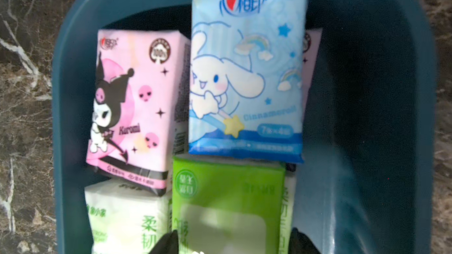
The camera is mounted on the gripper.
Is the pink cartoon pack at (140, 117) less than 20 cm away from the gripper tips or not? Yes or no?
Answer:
Yes.
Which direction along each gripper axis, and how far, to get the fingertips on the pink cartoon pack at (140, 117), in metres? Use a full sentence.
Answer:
Using the gripper's own axes, the move from the fingertips to the pink cartoon pack at (140, 117) is 0.045 m to the left, 0.040 m up and 0.033 m forward.
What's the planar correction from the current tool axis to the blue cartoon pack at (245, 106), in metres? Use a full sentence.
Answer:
The in-plane displacement from the gripper axis to the blue cartoon pack at (245, 106) amounts to 0.006 m to the right and 0.049 m up.
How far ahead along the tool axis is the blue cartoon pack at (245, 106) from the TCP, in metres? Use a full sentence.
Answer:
The forward offset of the blue cartoon pack at (245, 106) from the gripper's fingertips along the tool axis is 0.024 m.
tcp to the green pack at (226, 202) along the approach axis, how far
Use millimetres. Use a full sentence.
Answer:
The gripper's remaining advance to be level with the green pack at (226, 202) is 8 mm.
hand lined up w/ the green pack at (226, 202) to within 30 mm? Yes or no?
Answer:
Yes.
